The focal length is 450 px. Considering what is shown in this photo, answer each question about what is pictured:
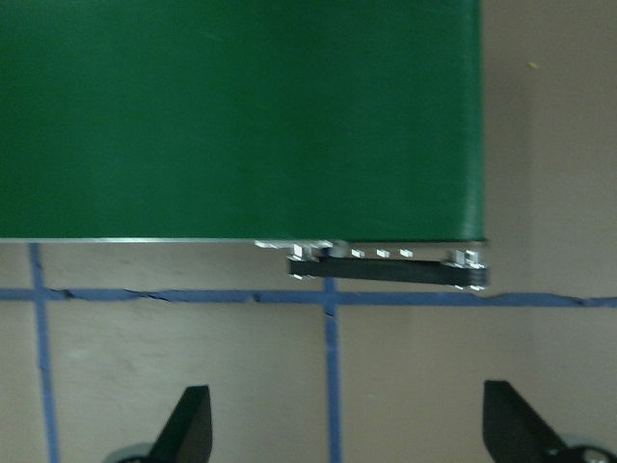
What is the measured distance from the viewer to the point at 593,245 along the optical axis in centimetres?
31.7

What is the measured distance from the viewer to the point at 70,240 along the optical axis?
285mm

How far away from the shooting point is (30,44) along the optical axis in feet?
0.91

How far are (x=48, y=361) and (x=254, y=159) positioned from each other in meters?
0.27

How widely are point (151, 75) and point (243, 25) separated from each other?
2.50 inches

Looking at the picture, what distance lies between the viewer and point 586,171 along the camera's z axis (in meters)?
0.31

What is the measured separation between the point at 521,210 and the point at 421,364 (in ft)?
0.44

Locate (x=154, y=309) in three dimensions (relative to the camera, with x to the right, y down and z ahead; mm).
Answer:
(-128, 63, 361)

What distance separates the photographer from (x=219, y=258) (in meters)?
0.35

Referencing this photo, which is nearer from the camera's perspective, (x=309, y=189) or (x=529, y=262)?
(x=309, y=189)

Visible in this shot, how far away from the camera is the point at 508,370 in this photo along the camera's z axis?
33.0 cm

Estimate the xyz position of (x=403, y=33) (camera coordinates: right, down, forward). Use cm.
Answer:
(5.2, -11.2, 25.3)

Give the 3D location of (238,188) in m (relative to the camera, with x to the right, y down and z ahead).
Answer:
(-0.045, -0.026, 0.269)

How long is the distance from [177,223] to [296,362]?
5.84 inches

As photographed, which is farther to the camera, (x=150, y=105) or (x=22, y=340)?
(x=22, y=340)

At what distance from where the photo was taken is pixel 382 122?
0.26 metres

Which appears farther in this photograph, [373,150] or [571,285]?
[571,285]

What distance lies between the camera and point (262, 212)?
0.27 m

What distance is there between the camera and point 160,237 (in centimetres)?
27.7

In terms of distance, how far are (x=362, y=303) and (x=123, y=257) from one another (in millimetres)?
195

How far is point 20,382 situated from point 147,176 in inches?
9.78
